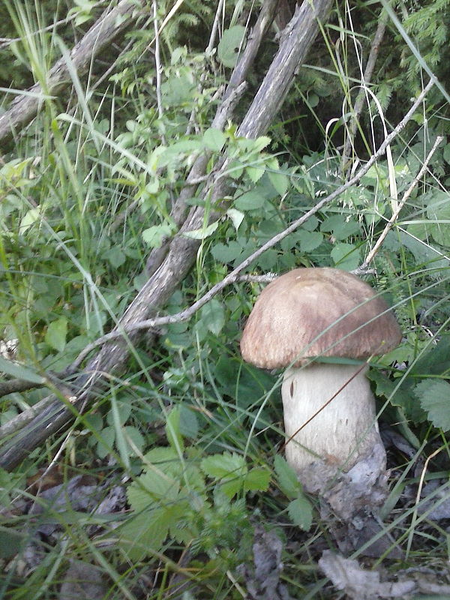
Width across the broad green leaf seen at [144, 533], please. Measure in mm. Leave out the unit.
33
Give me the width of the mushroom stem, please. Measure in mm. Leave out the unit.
65
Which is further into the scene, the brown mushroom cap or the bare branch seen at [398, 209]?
bare branch
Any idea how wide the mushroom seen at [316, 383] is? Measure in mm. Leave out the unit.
106
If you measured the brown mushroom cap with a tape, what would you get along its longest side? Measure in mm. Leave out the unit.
99
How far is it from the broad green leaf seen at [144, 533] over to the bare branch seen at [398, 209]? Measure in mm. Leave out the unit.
299
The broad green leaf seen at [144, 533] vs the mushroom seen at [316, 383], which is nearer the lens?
broad green leaf
